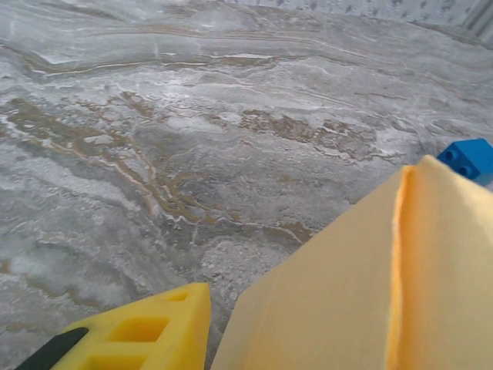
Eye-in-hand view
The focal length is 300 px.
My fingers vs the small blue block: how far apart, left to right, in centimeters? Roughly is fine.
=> 16 cm to the right, roughly.
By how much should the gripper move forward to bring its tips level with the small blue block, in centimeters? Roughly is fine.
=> About 14 cm, forward only.
